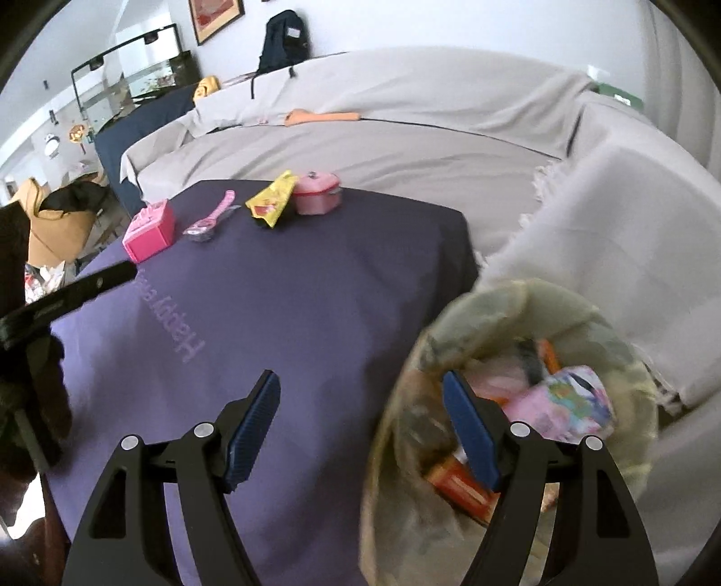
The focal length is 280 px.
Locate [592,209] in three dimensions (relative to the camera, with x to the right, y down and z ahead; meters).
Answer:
(0.192, -0.078, 0.162)

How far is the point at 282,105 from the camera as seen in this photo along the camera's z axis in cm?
101.3

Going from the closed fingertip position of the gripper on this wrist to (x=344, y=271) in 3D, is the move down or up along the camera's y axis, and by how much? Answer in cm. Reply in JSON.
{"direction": "up", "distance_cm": 6.5}

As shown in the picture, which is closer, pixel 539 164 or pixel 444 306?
pixel 444 306

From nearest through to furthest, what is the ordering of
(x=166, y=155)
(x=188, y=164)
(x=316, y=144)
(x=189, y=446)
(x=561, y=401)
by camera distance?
(x=189, y=446)
(x=561, y=401)
(x=316, y=144)
(x=188, y=164)
(x=166, y=155)

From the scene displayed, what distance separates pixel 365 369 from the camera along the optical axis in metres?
0.177

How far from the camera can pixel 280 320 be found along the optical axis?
0.213m

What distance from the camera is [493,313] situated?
0.190 meters

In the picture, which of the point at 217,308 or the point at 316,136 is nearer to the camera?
the point at 217,308

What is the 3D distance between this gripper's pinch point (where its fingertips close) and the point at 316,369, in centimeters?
5.9

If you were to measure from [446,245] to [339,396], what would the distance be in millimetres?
183

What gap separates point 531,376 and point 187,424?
26.0 cm

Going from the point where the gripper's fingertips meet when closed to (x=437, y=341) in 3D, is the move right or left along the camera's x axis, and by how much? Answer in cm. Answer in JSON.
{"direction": "right", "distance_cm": 5.1}

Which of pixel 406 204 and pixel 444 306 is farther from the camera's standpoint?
pixel 406 204

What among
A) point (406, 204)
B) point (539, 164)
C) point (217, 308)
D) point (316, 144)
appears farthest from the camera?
point (316, 144)

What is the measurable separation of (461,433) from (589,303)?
0.188 meters

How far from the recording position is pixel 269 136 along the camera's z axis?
0.859 m

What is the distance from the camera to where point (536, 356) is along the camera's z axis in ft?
0.628

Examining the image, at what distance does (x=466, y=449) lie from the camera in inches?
3.23

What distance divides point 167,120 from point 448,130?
2.106 metres

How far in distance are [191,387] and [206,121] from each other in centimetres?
206.2

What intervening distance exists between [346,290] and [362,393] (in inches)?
3.56

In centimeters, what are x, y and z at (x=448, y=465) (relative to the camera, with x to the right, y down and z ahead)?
(5.6, 10.4, 15.1)

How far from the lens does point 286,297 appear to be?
0.230 metres

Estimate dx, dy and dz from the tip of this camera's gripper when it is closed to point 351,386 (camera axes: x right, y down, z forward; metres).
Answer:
(-0.007, 0.016, 0.041)

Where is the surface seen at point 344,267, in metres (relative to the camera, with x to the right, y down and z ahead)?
(-0.015, -0.032, 0.249)

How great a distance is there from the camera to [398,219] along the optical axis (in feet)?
0.983
